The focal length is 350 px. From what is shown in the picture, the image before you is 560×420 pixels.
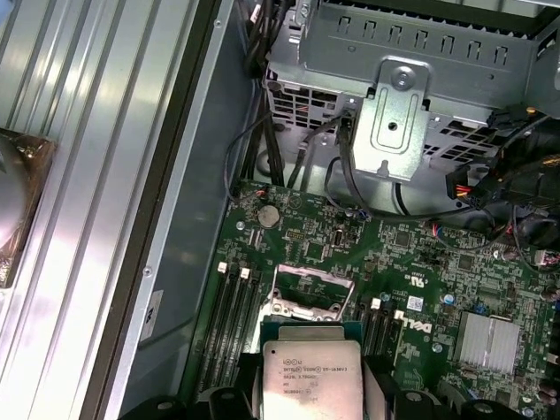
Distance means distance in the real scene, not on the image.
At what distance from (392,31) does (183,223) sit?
202 mm

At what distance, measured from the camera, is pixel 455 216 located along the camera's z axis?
1.075ft

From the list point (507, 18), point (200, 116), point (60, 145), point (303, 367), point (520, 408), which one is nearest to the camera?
point (303, 367)

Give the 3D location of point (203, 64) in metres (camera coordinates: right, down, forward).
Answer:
(-0.041, -0.077, 0.187)

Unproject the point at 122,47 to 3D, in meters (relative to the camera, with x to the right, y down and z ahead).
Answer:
(-0.171, -0.177, 0.379)

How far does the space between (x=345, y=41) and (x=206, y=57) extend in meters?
0.12

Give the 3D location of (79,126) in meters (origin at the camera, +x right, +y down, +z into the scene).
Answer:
(-0.214, -0.089, 0.371)

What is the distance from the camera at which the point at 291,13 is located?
25.3cm

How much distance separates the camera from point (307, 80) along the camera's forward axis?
0.26 metres

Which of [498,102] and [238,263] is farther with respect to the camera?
[238,263]

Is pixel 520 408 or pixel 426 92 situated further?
pixel 520 408

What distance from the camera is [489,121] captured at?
0.799 ft

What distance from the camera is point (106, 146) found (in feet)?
1.21

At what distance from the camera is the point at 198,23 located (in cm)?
19.0

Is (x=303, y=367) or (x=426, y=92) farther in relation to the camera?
(x=426, y=92)

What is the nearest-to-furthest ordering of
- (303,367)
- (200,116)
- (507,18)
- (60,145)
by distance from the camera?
(303,367)
(200,116)
(507,18)
(60,145)

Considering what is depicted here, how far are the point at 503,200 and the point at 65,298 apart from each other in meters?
0.41

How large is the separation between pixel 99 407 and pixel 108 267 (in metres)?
0.21

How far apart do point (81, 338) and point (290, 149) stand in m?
0.28

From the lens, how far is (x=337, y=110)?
0.28 meters

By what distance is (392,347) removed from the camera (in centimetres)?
30.3

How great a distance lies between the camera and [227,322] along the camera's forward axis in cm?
31.3

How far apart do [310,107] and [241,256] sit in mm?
145
